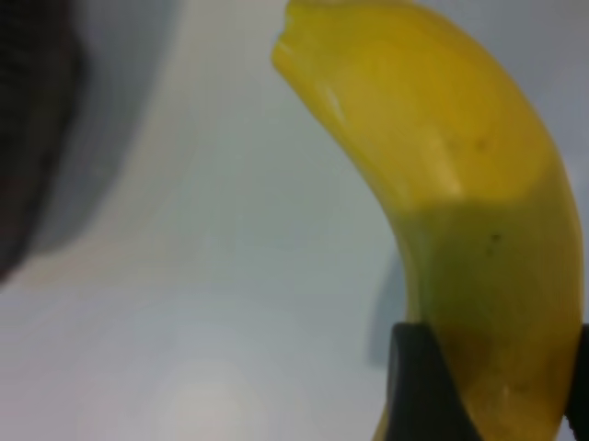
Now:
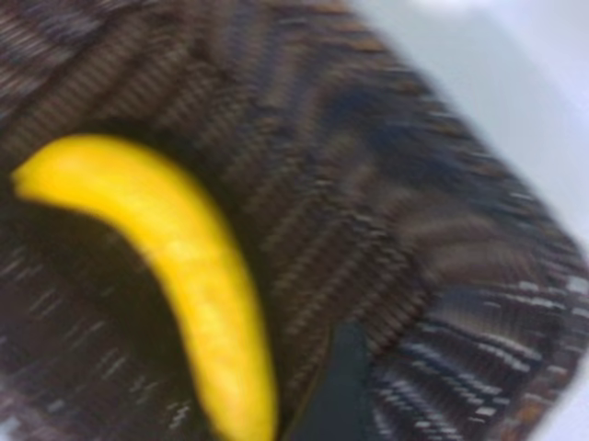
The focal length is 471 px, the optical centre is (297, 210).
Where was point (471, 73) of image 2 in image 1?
out of view
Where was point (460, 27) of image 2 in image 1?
out of view
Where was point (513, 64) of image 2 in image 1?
out of view
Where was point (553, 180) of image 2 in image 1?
out of view
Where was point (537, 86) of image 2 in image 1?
out of view
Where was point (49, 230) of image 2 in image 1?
out of view
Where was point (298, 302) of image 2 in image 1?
out of view
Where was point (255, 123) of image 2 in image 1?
out of view
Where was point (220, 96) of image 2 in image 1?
out of view
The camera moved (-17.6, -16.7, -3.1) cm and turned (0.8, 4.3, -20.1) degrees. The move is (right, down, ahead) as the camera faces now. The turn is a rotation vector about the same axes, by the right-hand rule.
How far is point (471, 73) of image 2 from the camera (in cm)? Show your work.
Match in image 1: out of view, so can't triangulate
Depth ≈ 28.7 cm
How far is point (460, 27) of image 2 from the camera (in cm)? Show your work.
Match in image 1: out of view, so can't triangulate
Depth ≈ 28.8 cm
